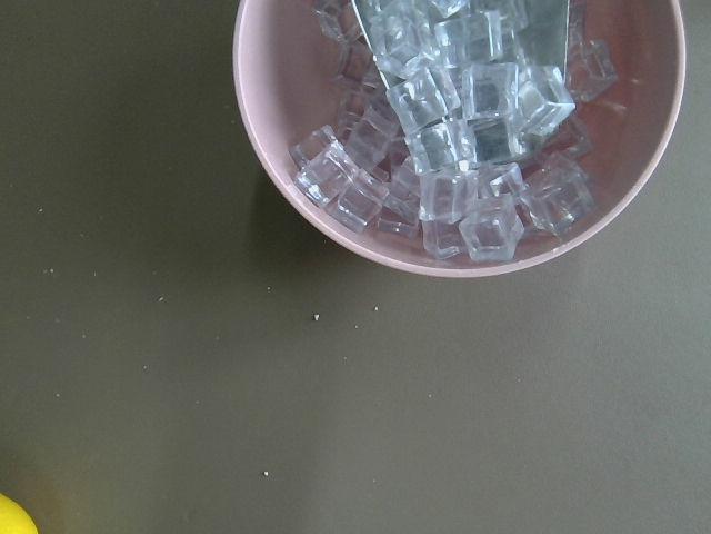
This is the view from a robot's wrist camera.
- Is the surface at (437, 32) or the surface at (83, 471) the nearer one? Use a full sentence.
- Of the surface at (437, 32) and the surface at (83, 471), the shallower in depth is the surface at (437, 32).
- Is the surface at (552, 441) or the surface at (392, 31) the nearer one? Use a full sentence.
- Of the surface at (552, 441) and the surface at (392, 31), the shallower in depth is the surface at (392, 31).
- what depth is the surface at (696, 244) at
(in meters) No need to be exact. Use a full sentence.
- The camera sees the surface at (696, 244) at a depth of 0.32 m.
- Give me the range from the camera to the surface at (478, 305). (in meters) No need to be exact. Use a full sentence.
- Along the camera's viewing axis, the surface at (478, 305) is 0.32 m out.
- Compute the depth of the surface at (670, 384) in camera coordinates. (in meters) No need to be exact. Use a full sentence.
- The photo places the surface at (670, 384) at a depth of 0.31 m.
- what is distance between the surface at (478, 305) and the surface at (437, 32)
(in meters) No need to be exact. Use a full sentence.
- From the surface at (478, 305) to the surface at (437, 32) it is 0.16 m.
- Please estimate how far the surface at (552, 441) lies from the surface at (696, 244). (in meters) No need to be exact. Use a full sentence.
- The surface at (552, 441) and the surface at (696, 244) are 0.15 m apart.
